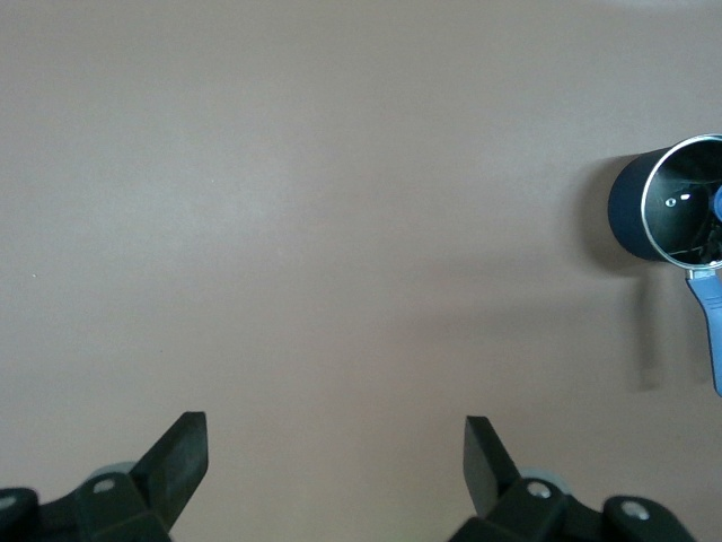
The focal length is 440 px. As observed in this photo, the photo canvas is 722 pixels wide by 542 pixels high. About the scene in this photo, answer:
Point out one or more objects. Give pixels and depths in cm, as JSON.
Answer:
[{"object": "pot", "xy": [666, 203], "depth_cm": 60.0}]

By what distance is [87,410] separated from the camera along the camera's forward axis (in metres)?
0.64

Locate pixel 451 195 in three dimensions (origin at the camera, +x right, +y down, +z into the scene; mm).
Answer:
(125, -115, 627)

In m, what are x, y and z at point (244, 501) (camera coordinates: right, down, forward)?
(-0.184, 0.345, 0.664)

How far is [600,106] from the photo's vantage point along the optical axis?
62.1 cm

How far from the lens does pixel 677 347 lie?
0.66 m

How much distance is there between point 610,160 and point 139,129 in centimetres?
67.2

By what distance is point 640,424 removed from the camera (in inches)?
26.45

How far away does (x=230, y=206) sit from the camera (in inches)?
24.32

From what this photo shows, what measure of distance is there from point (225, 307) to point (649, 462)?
69.5 centimetres

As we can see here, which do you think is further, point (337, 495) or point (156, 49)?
point (337, 495)

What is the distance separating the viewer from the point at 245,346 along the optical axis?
0.64 metres

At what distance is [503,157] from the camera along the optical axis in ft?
2.05

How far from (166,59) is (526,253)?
57.5 centimetres

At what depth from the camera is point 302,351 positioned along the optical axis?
643 mm

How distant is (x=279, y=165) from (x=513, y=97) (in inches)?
13.59

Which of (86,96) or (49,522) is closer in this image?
(49,522)
